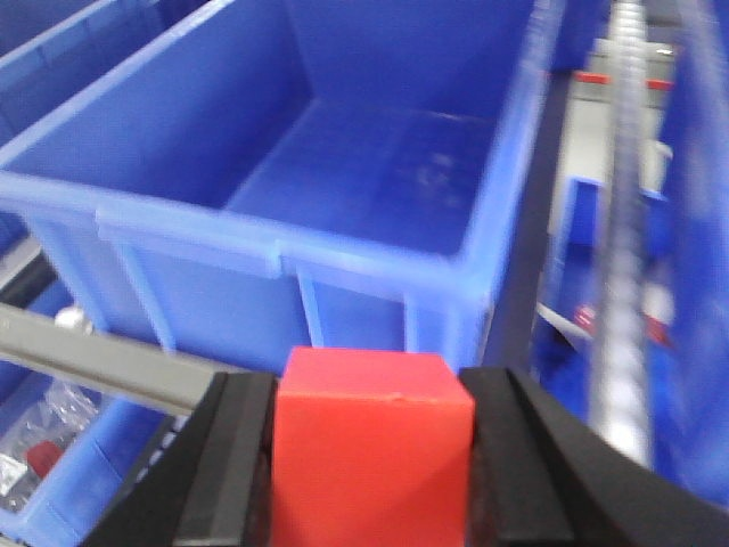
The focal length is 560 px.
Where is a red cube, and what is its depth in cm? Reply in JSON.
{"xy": [373, 433], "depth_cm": 9.4}
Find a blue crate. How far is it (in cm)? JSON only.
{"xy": [297, 173], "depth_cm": 66.6}
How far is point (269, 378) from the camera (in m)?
0.106
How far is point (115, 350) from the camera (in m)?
0.464
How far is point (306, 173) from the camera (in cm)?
66.5
